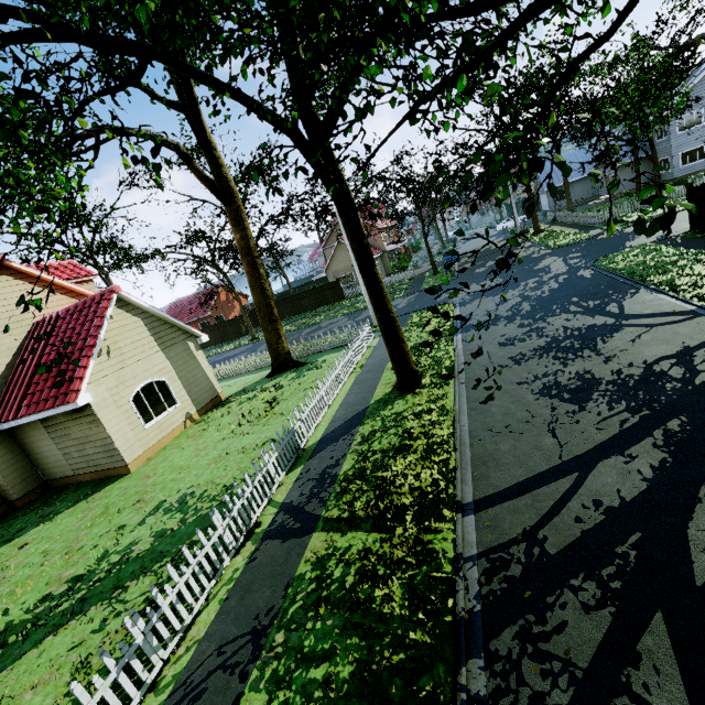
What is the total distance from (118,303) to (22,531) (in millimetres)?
8487

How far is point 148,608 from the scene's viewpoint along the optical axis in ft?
17.8

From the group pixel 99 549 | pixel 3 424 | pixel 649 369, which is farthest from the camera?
pixel 3 424

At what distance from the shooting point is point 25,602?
805 cm

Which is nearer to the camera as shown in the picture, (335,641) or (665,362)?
(335,641)

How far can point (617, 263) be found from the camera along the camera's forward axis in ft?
55.6

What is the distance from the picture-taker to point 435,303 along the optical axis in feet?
74.9

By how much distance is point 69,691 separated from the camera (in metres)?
5.50

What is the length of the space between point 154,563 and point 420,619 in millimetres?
6078

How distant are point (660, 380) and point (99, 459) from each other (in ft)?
58.0

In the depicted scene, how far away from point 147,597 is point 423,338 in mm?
13320

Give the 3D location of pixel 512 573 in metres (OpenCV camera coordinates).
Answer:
(2.28, 3.15, 5.02)

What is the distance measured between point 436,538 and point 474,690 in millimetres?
2142

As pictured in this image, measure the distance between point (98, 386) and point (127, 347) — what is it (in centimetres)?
199

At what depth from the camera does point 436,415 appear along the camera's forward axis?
9742mm

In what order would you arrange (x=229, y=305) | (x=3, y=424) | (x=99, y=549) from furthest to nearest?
(x=229, y=305)
(x=3, y=424)
(x=99, y=549)

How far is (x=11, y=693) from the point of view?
18.8 ft

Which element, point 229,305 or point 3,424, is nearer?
point 3,424

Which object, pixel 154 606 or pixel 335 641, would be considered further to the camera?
pixel 154 606

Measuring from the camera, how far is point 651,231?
3.16 m

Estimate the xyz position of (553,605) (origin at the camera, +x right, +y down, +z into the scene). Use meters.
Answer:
(2.55, 3.20, 4.46)

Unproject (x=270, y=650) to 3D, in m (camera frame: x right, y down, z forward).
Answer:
(-1.19, 4.31, 5.09)

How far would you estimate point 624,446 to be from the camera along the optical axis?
21.1ft
